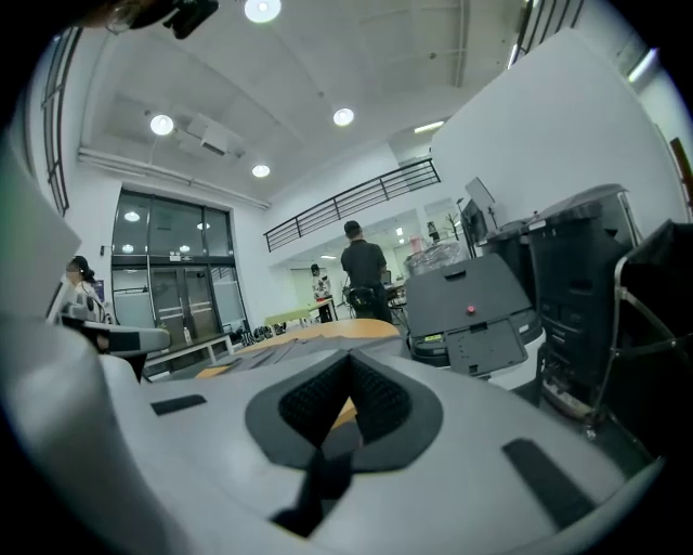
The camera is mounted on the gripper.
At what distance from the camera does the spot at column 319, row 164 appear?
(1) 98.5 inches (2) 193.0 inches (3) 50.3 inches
(2) 193.0 inches
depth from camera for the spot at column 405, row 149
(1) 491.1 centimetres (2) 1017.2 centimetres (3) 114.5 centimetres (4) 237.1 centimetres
(1) 491.1 centimetres
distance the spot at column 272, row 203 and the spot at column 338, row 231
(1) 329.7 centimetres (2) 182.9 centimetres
(1) 329.7 centimetres
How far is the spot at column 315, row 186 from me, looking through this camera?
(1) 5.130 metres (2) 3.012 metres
(1) 5.130 metres
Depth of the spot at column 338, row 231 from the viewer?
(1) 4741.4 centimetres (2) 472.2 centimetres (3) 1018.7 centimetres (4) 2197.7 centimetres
(2) 472.2 centimetres
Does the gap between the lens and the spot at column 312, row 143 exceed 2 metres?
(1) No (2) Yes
(2) Yes
